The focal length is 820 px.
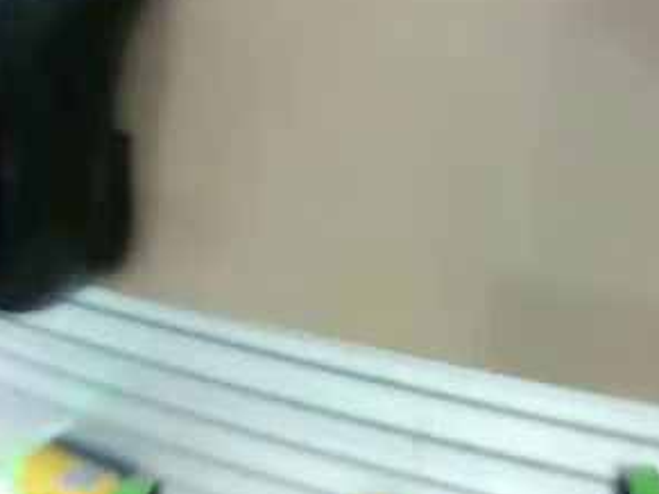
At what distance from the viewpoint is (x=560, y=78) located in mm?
297

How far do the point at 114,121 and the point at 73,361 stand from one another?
310 mm

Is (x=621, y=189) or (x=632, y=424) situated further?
(x=632, y=424)

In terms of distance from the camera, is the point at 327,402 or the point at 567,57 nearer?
the point at 567,57

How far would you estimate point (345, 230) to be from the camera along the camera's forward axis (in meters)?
0.344

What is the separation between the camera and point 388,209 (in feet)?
1.098

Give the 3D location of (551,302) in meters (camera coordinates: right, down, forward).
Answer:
(0.087, 0.022, 0.315)

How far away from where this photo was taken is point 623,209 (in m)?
0.297

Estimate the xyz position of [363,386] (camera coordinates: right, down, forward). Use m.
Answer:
(0.021, 0.088, 0.511)

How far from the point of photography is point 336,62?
332 millimetres

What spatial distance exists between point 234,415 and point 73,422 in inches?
5.99

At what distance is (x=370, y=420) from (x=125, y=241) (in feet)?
0.691

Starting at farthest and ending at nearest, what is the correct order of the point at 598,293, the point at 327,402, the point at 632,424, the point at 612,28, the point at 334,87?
the point at 327,402, the point at 632,424, the point at 334,87, the point at 598,293, the point at 612,28

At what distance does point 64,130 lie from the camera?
0.313 m

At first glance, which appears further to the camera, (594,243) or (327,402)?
(327,402)

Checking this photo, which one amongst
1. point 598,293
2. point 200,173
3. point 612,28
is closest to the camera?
point 612,28

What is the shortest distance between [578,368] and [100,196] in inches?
8.45

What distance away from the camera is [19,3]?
0.974ft

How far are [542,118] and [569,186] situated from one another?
28mm

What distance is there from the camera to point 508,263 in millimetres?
319

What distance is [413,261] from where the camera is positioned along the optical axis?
13.18 inches

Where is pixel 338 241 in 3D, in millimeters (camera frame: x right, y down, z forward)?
(4, -2, 346)

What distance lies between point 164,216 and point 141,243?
0.064 ft
